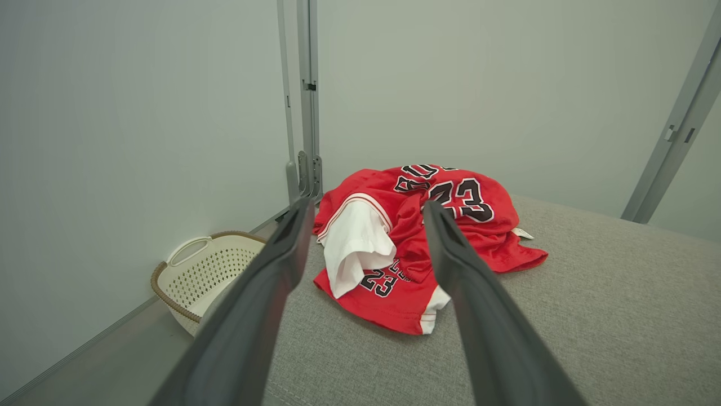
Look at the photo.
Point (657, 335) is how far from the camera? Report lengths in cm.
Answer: About 23.8 centimeters
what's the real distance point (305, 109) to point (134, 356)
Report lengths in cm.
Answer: About 67.9 centimeters
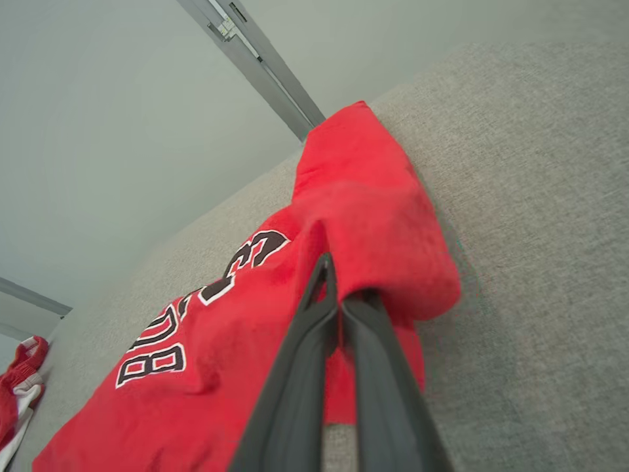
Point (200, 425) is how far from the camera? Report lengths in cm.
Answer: About 18.5 centimeters
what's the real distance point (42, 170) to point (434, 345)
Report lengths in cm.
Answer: About 81.8 centimeters
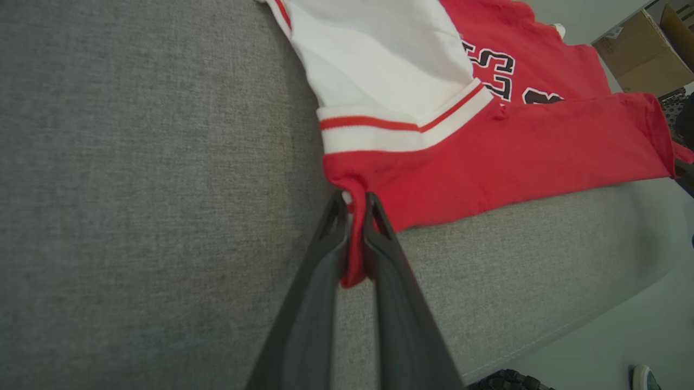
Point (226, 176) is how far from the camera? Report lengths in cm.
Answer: About 10.9 centimeters
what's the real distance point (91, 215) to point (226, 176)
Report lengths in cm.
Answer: About 4.6 centimeters
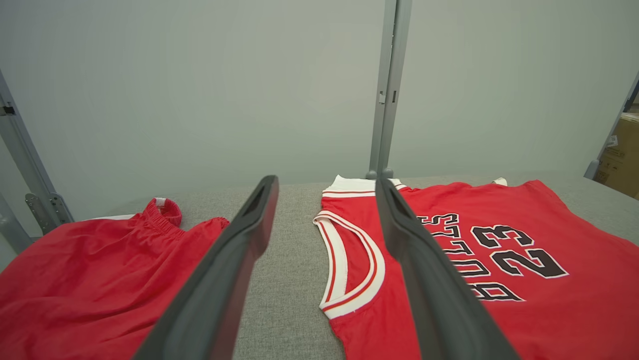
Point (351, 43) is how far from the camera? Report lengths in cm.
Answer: About 60.9 centimeters
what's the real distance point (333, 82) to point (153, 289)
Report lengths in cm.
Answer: About 57.7 centimeters
